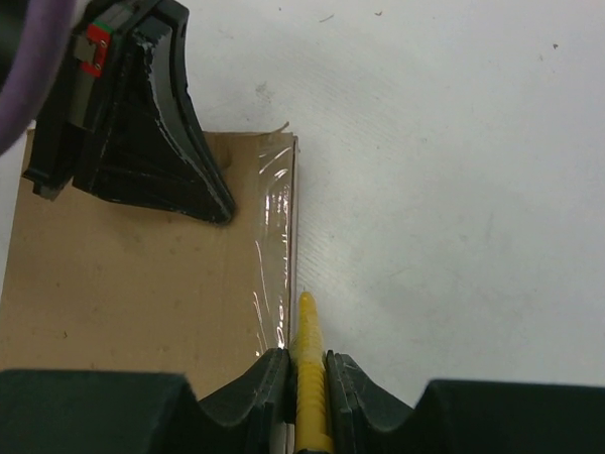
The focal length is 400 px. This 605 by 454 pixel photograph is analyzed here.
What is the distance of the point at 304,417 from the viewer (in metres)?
0.10

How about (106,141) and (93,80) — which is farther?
(106,141)

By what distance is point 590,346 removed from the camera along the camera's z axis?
0.968ft

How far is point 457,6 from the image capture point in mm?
319

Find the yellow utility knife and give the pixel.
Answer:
(308, 345)

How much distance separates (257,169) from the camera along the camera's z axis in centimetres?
25.4

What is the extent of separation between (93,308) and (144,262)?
4.0 centimetres

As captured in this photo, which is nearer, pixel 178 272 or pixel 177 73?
pixel 177 73

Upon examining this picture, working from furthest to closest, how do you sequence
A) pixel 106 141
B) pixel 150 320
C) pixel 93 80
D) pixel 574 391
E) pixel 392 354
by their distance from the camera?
pixel 392 354, pixel 150 320, pixel 106 141, pixel 93 80, pixel 574 391

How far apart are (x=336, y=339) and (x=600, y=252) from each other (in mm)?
216

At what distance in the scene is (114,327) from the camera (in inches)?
9.27

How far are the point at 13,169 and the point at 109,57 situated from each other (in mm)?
210

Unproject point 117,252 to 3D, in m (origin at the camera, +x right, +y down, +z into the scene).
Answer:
(-0.113, 0.016, 0.243)

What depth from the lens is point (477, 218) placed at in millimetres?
303

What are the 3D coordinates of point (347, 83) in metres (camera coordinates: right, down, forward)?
(0.035, -0.114, 0.311)

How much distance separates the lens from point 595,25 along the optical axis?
1.049 feet

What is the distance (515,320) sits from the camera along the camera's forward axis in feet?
0.97

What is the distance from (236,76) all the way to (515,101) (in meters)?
0.22
